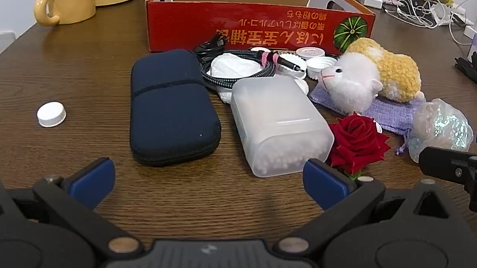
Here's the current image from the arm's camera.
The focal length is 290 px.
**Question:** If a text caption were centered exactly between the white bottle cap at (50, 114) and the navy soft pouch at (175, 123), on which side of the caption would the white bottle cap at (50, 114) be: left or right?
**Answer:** left

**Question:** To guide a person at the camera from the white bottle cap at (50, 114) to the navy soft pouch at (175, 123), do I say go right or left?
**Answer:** right

